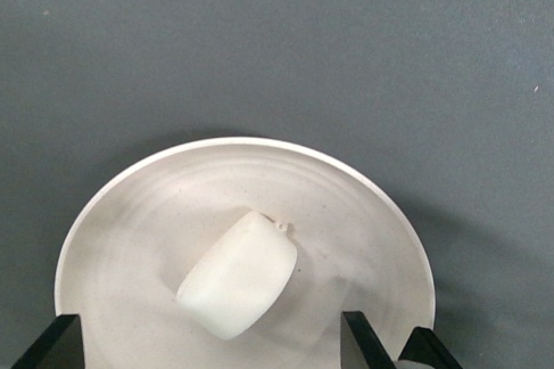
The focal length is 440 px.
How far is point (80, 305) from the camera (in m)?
0.235
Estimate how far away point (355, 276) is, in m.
0.244
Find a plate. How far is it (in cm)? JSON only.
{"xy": [124, 238], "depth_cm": 23.2}
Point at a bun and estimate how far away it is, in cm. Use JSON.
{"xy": [238, 288], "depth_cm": 22.0}
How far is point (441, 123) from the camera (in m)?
0.221
